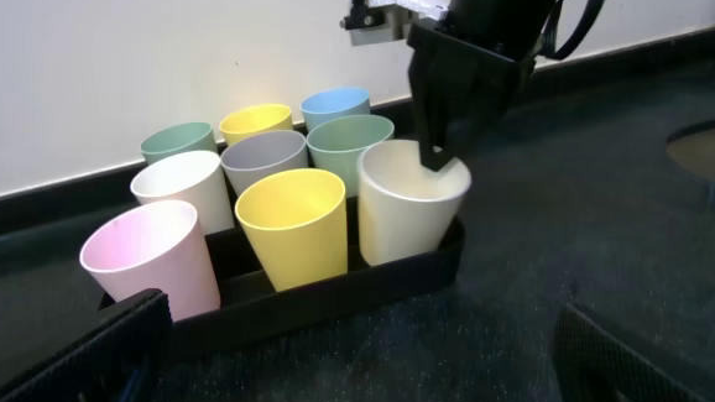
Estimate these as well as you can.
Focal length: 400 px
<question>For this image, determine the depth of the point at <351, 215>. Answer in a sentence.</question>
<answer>I'd estimate 33.7cm.</answer>
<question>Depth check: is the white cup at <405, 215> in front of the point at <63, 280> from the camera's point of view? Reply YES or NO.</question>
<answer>YES</answer>
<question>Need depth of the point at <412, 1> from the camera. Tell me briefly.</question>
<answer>Maybe 24.8cm.</answer>
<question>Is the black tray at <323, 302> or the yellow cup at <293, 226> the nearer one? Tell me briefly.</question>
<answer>The yellow cup, by the look of it.</answer>
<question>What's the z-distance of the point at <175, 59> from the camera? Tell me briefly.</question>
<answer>Looks like 43.0cm.</answer>
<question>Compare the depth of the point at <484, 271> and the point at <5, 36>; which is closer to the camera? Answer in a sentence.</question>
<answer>The point at <484, 271> is nearer the lens.</answer>
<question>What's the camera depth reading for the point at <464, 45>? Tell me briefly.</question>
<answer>About 21.5cm.</answer>
